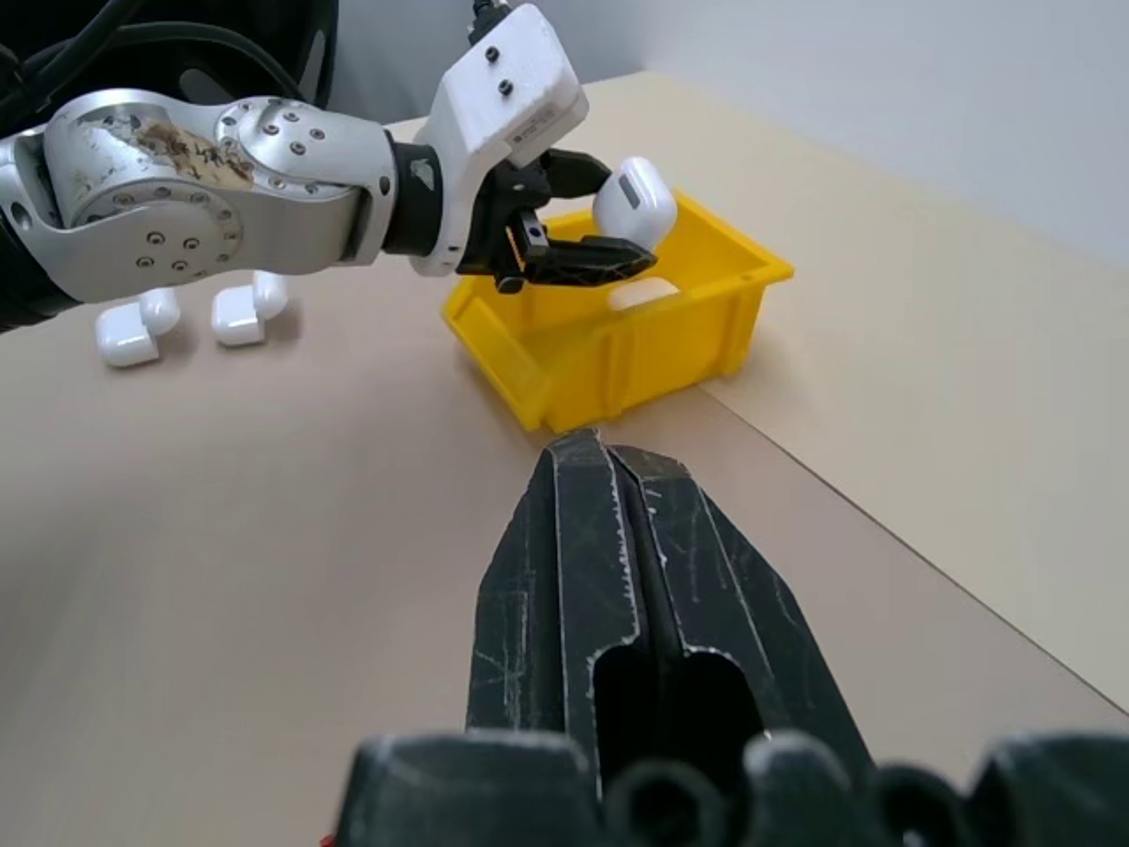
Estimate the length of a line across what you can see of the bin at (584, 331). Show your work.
Physical span ~ 17.9 cm
Opposite edges: (481, 374), (773, 254)
Span in the image = sqrt((773 - 481)**2 + (374 - 254)**2) = 316 px
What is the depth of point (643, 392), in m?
0.387
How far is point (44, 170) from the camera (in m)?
0.247
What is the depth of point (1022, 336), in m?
0.475
